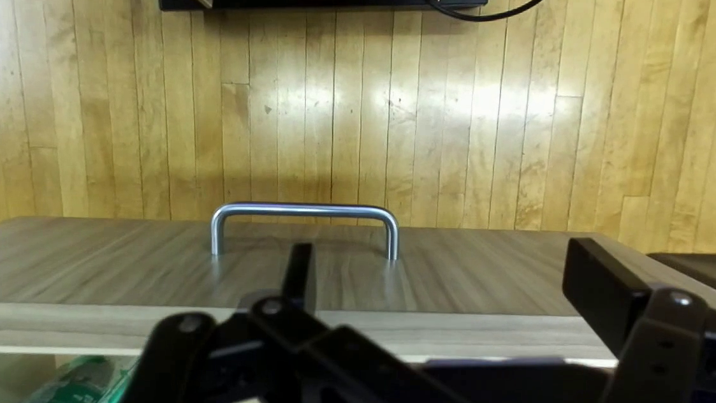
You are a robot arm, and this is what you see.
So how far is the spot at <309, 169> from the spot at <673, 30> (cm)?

78.3 cm

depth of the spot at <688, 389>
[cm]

8.2 cm

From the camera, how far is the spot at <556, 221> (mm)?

1033 mm

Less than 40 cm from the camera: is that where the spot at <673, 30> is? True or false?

false

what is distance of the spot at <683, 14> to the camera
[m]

0.943 m

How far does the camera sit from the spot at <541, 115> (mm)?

987 mm

